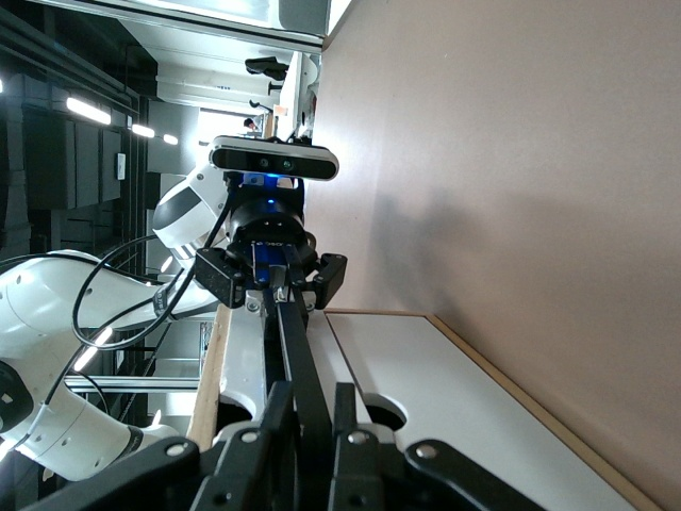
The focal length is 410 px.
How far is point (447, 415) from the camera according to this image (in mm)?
224

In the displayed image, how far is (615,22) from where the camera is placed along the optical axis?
8.64 inches

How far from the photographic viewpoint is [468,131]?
1.193ft

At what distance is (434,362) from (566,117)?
17.9 cm

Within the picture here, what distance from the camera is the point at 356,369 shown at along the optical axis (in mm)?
264

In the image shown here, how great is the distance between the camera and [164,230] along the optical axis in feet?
1.442

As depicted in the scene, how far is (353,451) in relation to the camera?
111 millimetres

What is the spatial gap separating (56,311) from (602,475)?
0.556 m

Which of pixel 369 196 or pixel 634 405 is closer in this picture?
pixel 634 405

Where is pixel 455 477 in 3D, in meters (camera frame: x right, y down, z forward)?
(0.027, 0.054, 0.100)

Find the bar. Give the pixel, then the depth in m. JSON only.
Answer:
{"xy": [299, 352], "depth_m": 0.199}

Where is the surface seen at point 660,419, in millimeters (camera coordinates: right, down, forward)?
(141, 72, 181)

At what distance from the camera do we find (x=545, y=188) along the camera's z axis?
26.3cm

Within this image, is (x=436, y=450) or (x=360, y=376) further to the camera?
(x=360, y=376)

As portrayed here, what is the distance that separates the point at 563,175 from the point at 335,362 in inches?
7.23

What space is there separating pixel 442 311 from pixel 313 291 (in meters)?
0.143

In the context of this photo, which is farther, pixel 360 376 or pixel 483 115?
pixel 483 115

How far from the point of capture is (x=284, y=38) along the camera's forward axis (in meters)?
1.165
